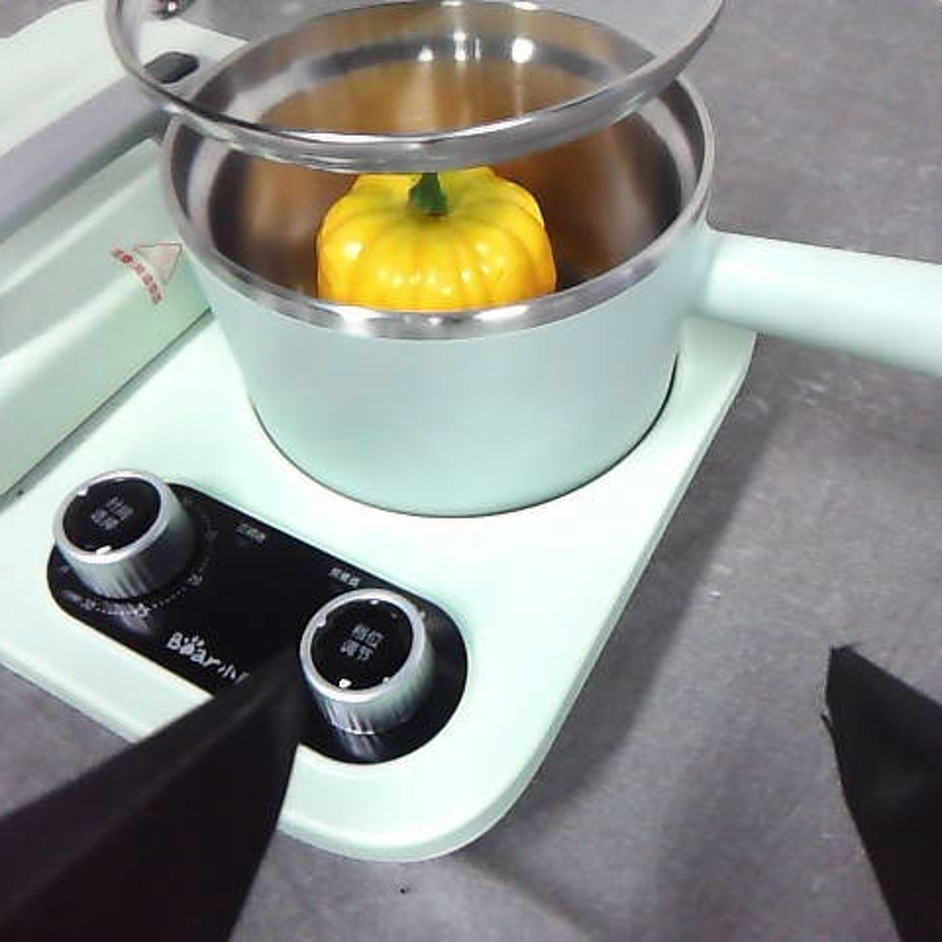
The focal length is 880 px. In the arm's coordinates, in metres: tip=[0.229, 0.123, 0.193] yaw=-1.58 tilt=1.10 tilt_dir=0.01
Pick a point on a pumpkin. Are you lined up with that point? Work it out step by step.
Pumpkin: pixel (436, 240)
Where the gripper would land if lowered vertically: below the picture
Error right in the picture ≈ -0.044 m
Error up in the picture ≈ 0.185 m
Picture right, in the arm's axes = (cos(yaw), sin(yaw)) = (cos(-1.58), sin(-1.58)) = (-0.009, -1.000)
Picture up, in the arm's axes = (-sin(yaw), cos(yaw)) = (1.000, -0.009)
Move = error right × picture right + error up × picture up = -0.044 × (-0.009, -1.000) + 0.185 × (1.000, -0.009) = (0.185, 0.042) m
New position = tip + move = (0.229, 0.123) + (0.185, 0.042) = (0.414, 0.165) m
Distance to move = √(0.185² + 0.042²) = 0.190 m
Lined up (within 0.02 m)? 0.190 ≥ 0.02, so no
